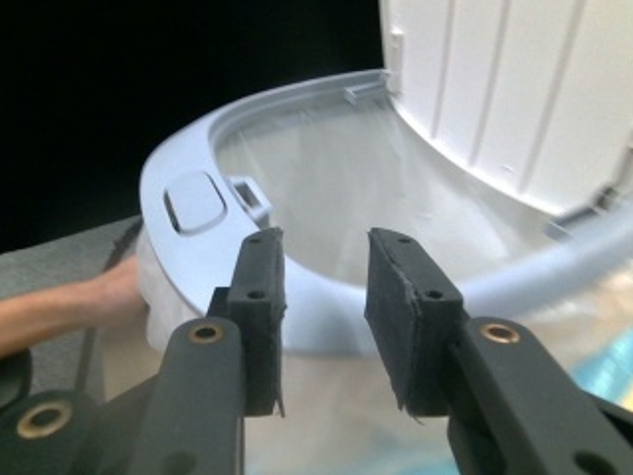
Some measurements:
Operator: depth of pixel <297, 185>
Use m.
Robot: 0.304 m
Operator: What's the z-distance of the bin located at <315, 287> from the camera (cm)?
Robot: 13.2 cm
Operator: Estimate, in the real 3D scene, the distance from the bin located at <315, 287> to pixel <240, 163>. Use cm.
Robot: 15.4 cm
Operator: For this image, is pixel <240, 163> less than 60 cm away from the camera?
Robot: yes
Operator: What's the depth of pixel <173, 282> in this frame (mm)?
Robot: 145 mm
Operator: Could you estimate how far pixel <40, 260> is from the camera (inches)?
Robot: 59.1 in
